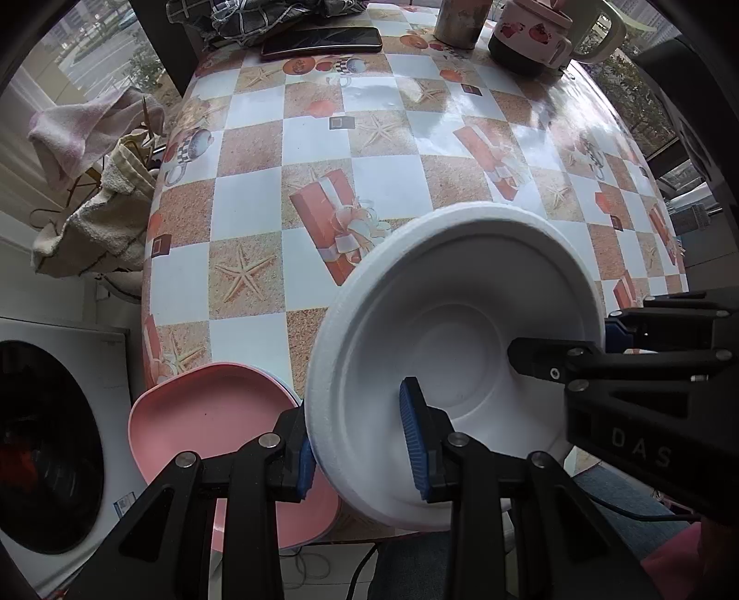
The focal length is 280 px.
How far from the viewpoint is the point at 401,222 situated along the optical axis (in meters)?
0.225

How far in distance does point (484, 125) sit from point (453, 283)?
0.256 meters

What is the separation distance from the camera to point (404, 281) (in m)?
0.105

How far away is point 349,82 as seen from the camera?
9.70 inches

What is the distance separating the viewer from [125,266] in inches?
13.31

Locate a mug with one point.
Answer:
[536,36]

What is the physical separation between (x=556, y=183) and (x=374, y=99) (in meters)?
0.225

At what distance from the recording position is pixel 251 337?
20.5 cm

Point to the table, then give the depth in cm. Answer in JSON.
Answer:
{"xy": [259, 198], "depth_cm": 22.0}

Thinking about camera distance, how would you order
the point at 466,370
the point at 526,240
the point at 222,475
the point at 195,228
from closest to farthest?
1. the point at 222,475
2. the point at 526,240
3. the point at 466,370
4. the point at 195,228

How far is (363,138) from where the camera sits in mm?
235

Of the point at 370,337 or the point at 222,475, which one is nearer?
the point at 222,475

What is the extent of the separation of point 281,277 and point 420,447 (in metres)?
0.172

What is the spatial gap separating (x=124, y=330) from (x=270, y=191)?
2.838 ft

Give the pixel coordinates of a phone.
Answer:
[323,39]

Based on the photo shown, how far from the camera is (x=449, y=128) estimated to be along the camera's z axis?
0.244m

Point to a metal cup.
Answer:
[457,23]

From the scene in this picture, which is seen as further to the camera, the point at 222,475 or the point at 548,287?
the point at 548,287

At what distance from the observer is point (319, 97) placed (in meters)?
0.241

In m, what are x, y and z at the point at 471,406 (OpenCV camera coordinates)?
(0.057, 0.049, 0.136)

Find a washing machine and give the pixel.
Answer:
(46,443)

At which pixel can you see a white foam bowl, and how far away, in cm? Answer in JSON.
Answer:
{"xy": [462, 323], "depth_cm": 13.4}

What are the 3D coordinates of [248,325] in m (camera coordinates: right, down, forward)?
(-0.088, 0.008, 0.206)
